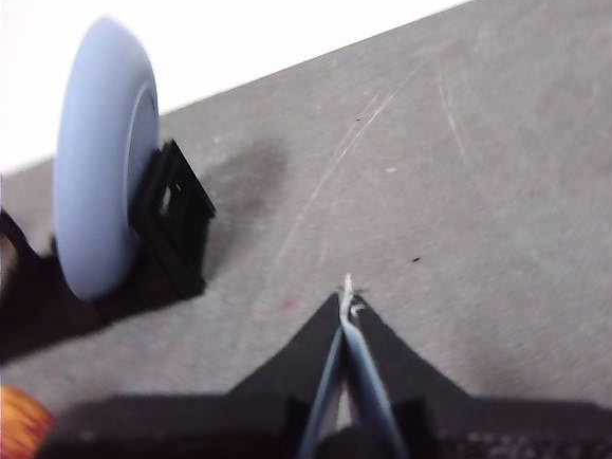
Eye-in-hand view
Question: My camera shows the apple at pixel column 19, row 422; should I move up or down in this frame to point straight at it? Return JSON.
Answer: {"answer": "down"}

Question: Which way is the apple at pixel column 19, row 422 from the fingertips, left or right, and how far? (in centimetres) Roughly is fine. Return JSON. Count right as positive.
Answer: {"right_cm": -16}

